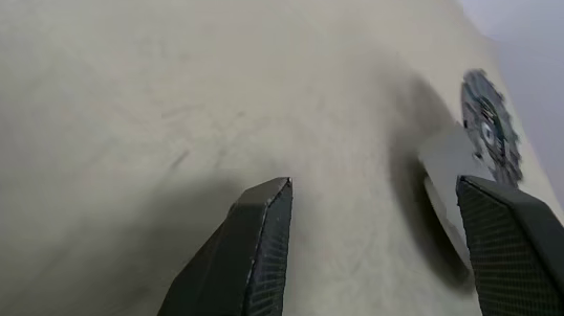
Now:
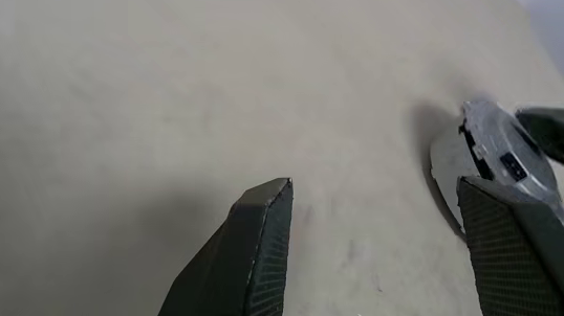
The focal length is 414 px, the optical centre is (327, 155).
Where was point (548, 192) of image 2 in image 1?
hidden
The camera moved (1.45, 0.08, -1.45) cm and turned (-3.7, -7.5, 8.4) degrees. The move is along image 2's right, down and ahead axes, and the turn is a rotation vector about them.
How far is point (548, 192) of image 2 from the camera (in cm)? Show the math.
Match in image 1: hidden, so can't triangulate
Depth by eye ≈ 19.2 cm
